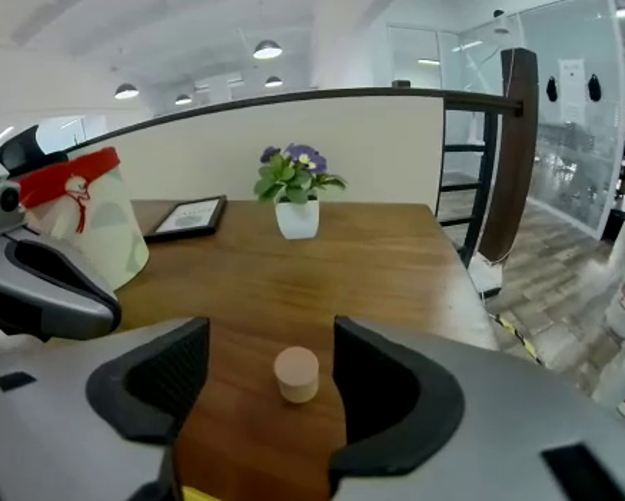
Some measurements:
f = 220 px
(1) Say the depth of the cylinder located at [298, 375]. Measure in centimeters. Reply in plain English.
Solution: The cylinder located at [298, 375] is at a depth of 14.2 cm.
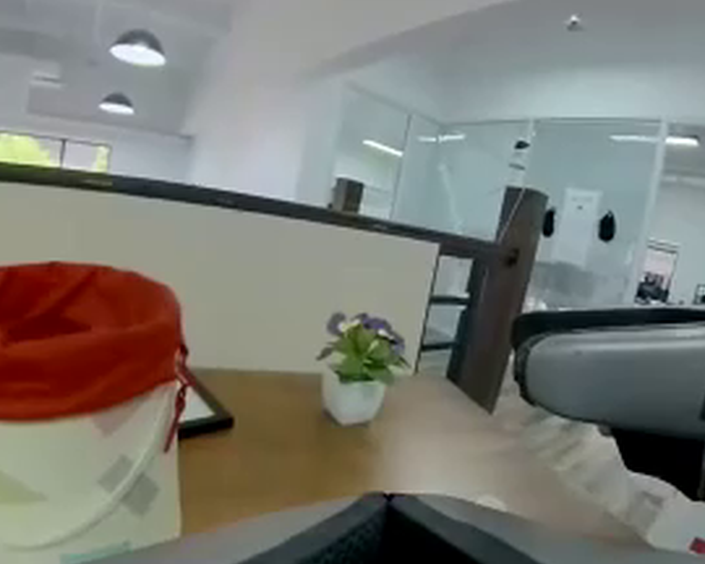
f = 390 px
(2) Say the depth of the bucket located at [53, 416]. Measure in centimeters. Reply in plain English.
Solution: The bucket located at [53, 416] is at a depth of 17.2 cm.
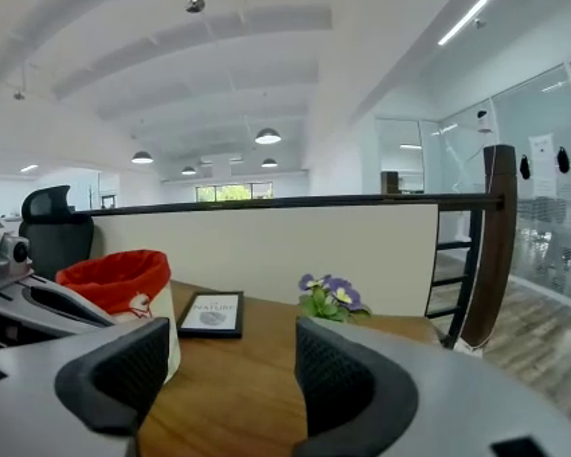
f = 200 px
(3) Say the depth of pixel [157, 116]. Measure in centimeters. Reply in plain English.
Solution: Pixel [157, 116] is at a depth of 399.4 cm.
